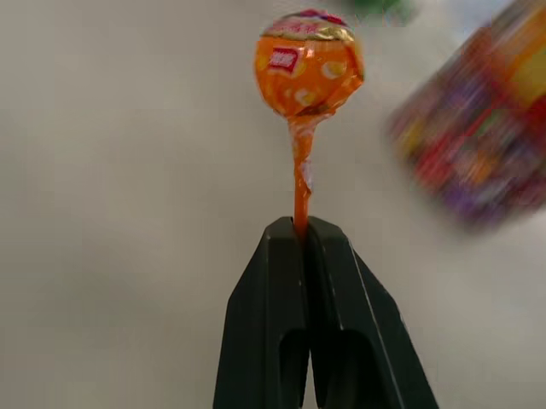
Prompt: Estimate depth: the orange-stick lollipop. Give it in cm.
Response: 9.3 cm

